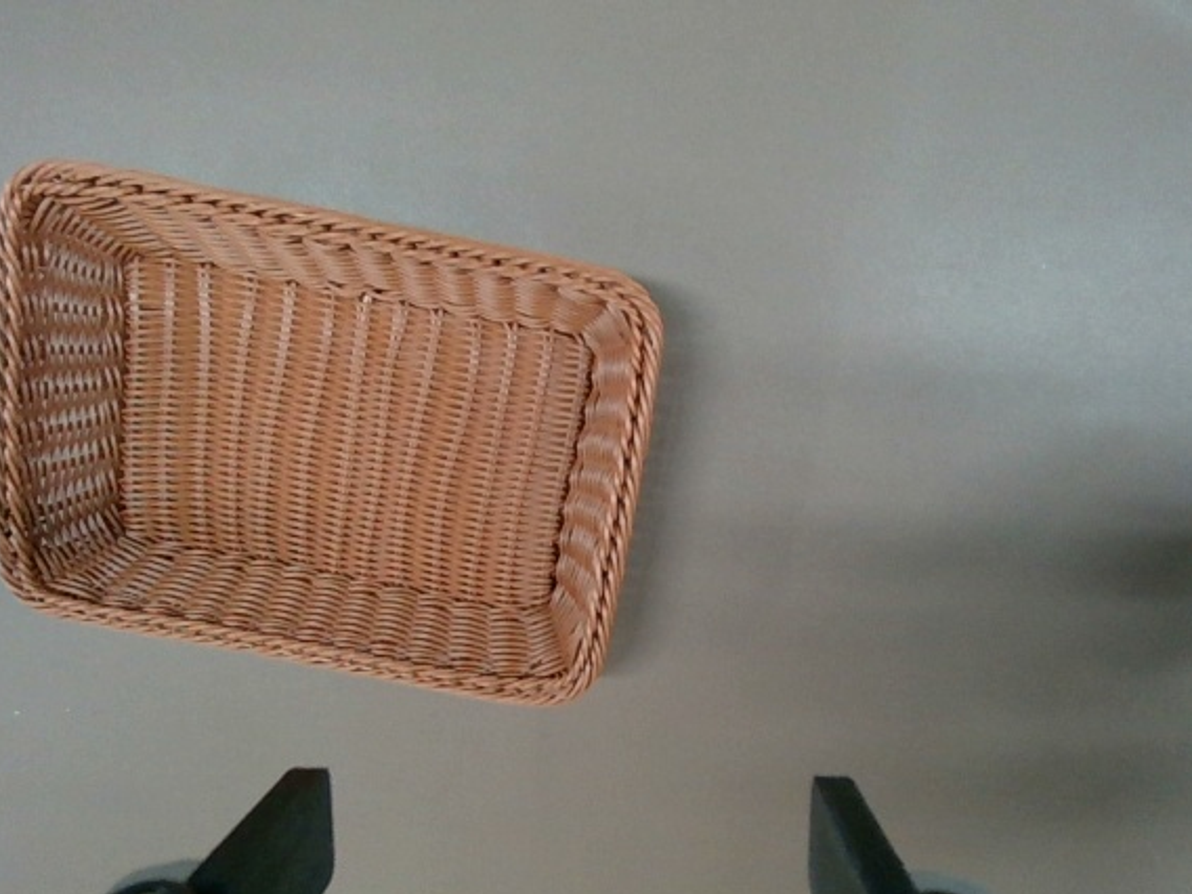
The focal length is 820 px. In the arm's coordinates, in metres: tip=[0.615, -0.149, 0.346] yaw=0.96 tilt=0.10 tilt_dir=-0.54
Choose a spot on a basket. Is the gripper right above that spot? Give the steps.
Basket: at (618, 506)
Spot straight below the gripper: (600, 525)
Gap right in the image ≈ 0.010 m
Gap up in the image ≈ 0.010 m
Image right, in the arm's axes = (cos(yaw), sin(yaw)) = (cos(0.96), sin(0.96)) = (0.574, 0.819)
Image up, in the arm's axes = (-sin(yaw), cos(yaw)) = (-0.819, 0.574)
Move = gap right × image right + gap up × image up = 0.010 × (0.574, 0.819) + 0.010 × (-0.819, 0.574) = (-0.002, 0.014) m
New position = tip + move = (0.615, -0.149) + (-0.002, 0.014) = (0.613, -0.135) m
Length of the move = √((-0.002)² + 0.014²) = 0.014 m
Lined up (within 0.02 m)? 0.014 < 0.02, so yes
